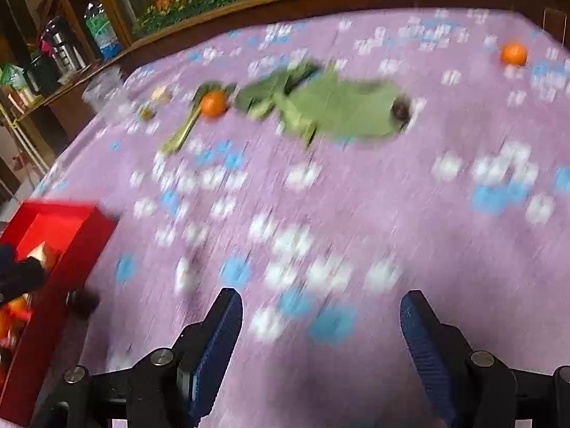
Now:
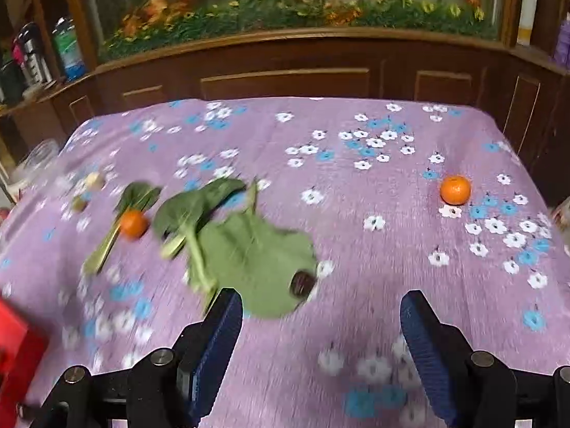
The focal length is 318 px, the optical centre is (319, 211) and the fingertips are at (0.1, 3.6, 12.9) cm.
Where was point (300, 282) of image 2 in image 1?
[399, 108]
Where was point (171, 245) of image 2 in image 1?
[261, 106]
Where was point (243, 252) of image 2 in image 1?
[338, 100]
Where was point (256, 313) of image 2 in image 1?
[359, 136]
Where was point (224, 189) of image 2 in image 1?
[304, 68]
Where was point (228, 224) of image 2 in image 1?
[316, 86]
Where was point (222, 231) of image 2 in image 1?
[311, 91]
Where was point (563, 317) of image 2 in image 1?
out of view
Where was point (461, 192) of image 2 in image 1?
[520, 51]
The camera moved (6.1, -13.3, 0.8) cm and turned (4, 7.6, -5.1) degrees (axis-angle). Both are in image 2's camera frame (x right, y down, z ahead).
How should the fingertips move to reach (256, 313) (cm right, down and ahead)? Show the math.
In image 1: (359, 136)
Lens distortion: small
Corrected for the turn = (359, 136) rotated by (-4, -7.6, 5.1) degrees = (322, 162)
Shift in y = 162 − 313 = -151 px
Pixels from centre = 162 − 211 = -49 px
Depth = (focal length × move down − pixels from centre × move ahead) / shift = (318 × (-13.3) − (-49) × 0.8) / (-151) = (-4229.4 − (-39.2)) / (-151) = -4190.2 / (-151) = 27.7 cm
Right of the camera ≈ -5.8 cm
Down from the camera ≈ 9.4 cm
Offset = (right, down, depth) − fingertips = (-5.8, 9.4, 27.7) − (0.1, 3.6, 12.9) = (-5.9, 5.8, 14.8) cm
Would closing now pinch that exact spot? no
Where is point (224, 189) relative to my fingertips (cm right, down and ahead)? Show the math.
In image 1: (304, 68)
Lens distortion: too large to triangulate
Depth by eye ≈ 36.2 cm
Right of the camera ≈ -11.2 cm
Down from the camera ≈ -2.6 cm
Offset = (right, down, depth) − fingertips = (-11.2, -2.6, 36.2) − (0.1, 3.6, 12.9) = (-11.3, -6.2, 23.3) cm
Would closing now pinch that exact spot? no
